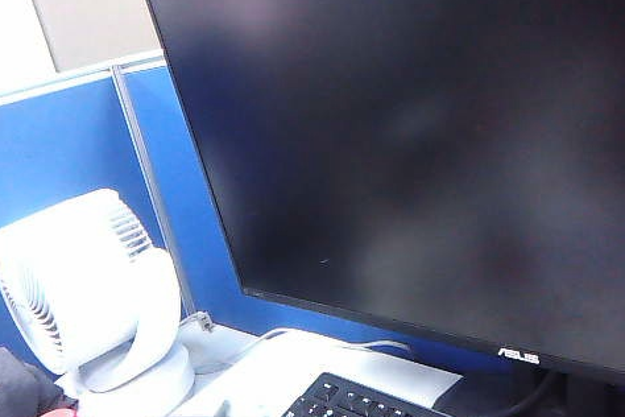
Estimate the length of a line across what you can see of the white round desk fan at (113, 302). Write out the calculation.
Real size ≈ 20.7 cm
Opposite edges: (34, 351), (172, 266)
Size in the image = √((172 - 34)² + (351 - 266)²) = 162 px
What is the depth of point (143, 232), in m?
0.766
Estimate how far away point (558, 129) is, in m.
0.346
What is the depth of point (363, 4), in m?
0.405
